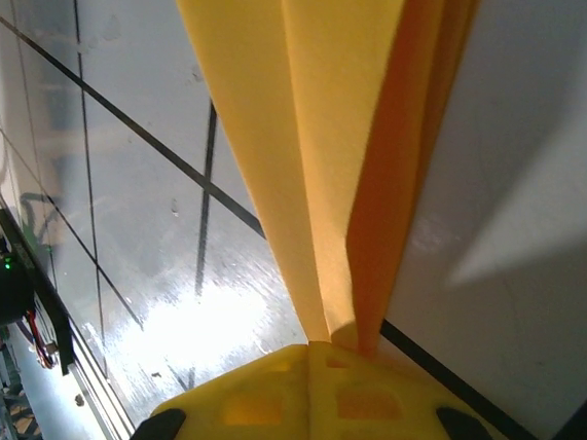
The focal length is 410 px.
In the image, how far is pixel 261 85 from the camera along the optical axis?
9.0 centimetres

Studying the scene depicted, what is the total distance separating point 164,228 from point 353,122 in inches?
3.90

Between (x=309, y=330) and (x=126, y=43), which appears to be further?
(x=126, y=43)

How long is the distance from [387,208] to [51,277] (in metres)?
0.344

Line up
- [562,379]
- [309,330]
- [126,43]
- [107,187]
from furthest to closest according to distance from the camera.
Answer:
[107,187] > [126,43] > [309,330] > [562,379]

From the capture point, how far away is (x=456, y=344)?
0.072m

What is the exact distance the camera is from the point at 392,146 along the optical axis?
0.067 meters

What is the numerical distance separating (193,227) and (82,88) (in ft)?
0.312

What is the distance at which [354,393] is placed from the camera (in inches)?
2.77

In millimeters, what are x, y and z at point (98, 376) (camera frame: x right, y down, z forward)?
(-144, 115, 299)

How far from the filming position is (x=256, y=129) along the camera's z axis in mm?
95

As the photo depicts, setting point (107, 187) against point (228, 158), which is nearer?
point (228, 158)

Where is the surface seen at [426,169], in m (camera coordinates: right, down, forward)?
(0.022, -0.008, 0.067)

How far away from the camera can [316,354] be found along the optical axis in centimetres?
8.2

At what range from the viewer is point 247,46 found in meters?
0.090

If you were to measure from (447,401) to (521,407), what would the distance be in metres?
0.012

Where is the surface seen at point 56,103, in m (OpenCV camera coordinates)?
(-0.124, -0.061, 0.211)

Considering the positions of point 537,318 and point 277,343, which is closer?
point 537,318

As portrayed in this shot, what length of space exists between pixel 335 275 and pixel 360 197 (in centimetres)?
1.8

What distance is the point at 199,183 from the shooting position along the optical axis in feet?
0.404

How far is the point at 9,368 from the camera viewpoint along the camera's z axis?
1229 mm

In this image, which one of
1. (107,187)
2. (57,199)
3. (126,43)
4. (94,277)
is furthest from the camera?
(57,199)
